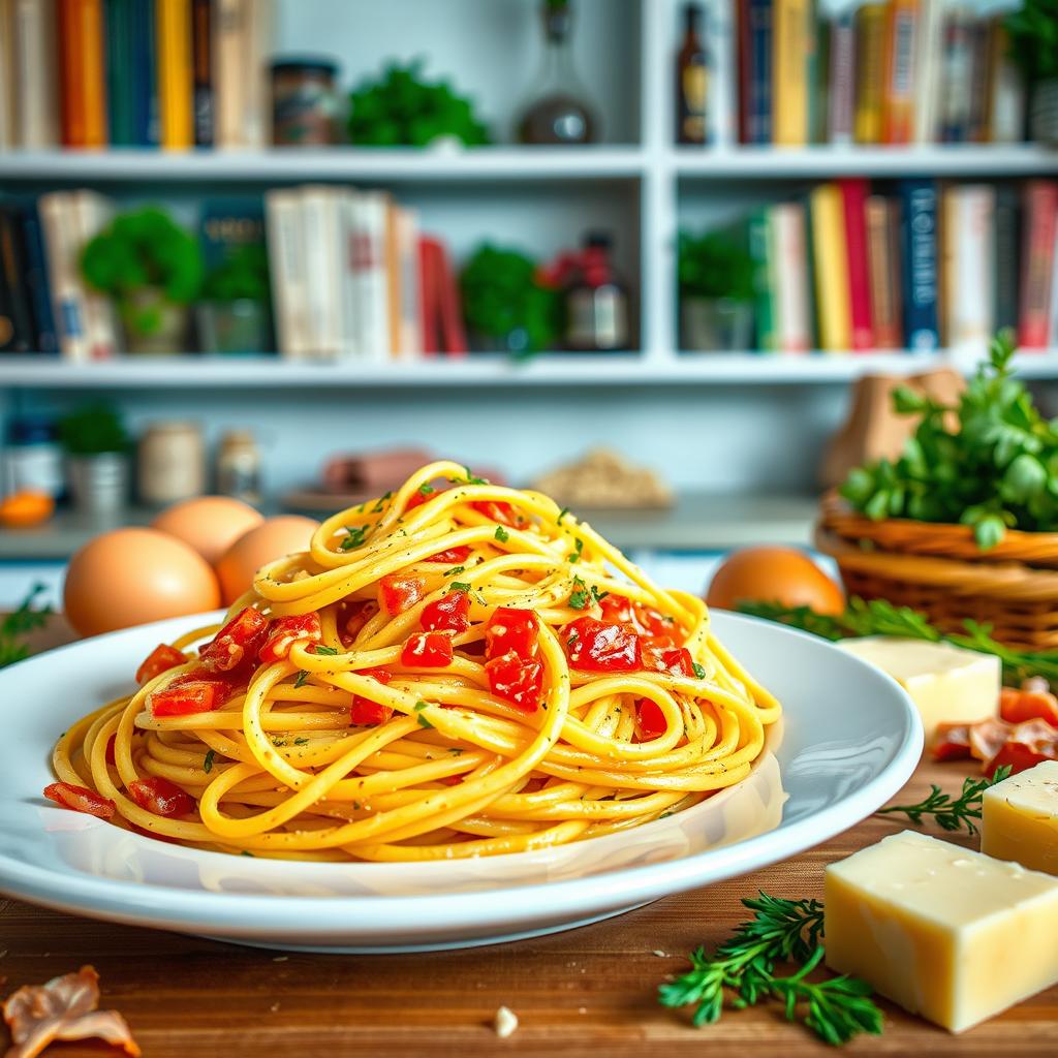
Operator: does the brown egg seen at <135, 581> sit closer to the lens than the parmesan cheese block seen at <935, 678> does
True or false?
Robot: False
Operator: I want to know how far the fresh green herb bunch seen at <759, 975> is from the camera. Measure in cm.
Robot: Around 40.4 centimeters
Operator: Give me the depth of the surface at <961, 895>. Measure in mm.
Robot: Around 403 millimeters
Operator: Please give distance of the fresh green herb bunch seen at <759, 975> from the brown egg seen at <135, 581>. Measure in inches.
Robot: Around 11.8 inches
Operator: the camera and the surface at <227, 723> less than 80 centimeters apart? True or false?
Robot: True
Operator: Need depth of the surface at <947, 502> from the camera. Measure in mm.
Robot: Around 643 millimeters
